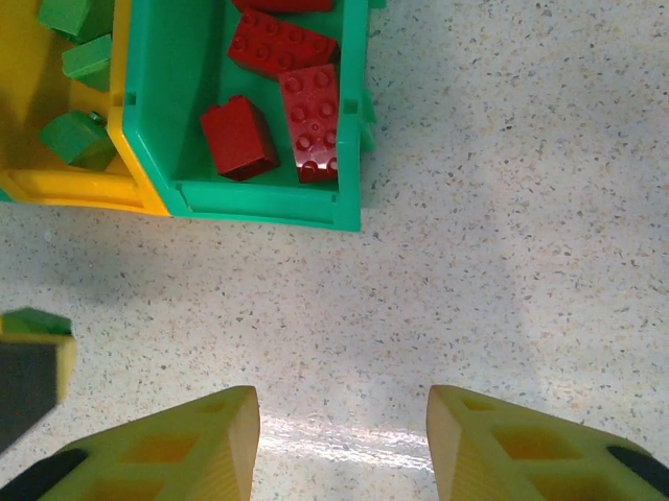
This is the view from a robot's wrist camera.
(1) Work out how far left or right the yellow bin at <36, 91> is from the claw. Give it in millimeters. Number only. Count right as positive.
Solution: -206
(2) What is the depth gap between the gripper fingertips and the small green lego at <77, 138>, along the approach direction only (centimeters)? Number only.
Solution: 20.6
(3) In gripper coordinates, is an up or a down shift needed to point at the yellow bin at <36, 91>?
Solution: up
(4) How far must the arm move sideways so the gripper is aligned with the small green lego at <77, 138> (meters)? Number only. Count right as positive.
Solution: -0.173
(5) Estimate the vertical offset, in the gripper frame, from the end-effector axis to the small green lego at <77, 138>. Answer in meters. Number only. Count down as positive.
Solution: -0.023
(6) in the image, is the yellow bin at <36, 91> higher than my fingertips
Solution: yes
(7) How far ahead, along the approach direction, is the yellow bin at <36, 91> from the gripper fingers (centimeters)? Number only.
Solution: 22.7
